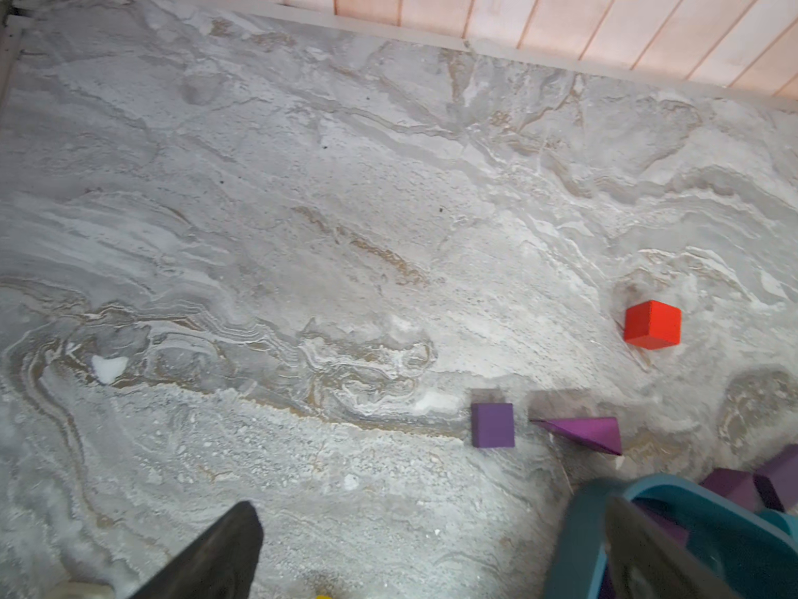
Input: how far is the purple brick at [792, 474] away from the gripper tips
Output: 370 mm
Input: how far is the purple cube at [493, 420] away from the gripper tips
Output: 167 mm
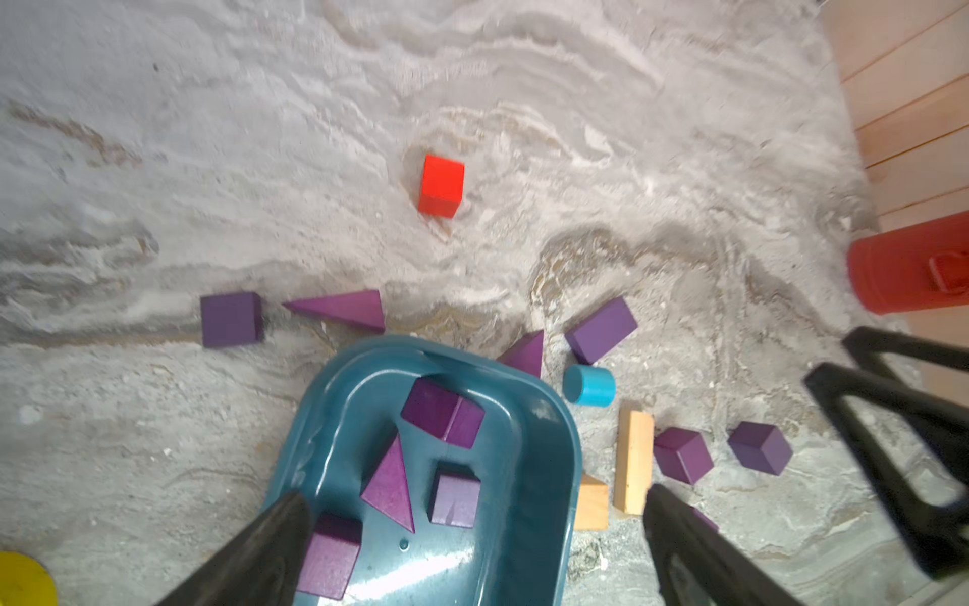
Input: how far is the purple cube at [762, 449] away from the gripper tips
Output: 322 mm
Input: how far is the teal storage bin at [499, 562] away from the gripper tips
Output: 185 mm
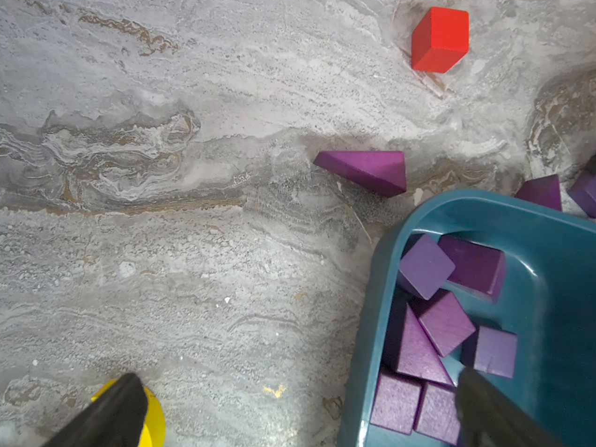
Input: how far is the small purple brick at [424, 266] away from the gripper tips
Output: 133 mm
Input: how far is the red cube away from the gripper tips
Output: 225 mm
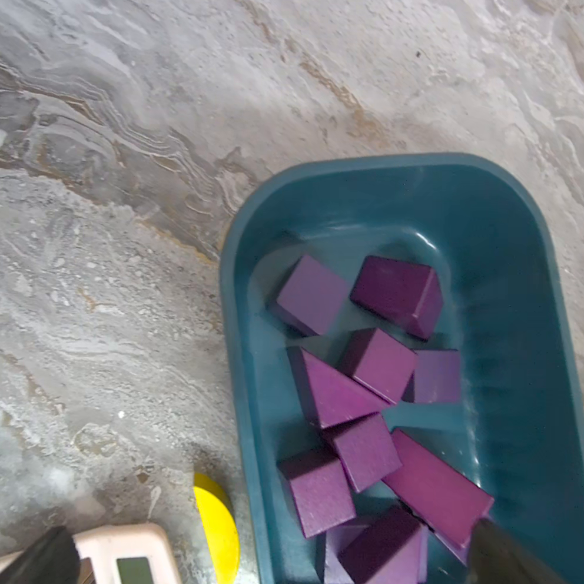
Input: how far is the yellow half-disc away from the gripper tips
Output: 107 mm
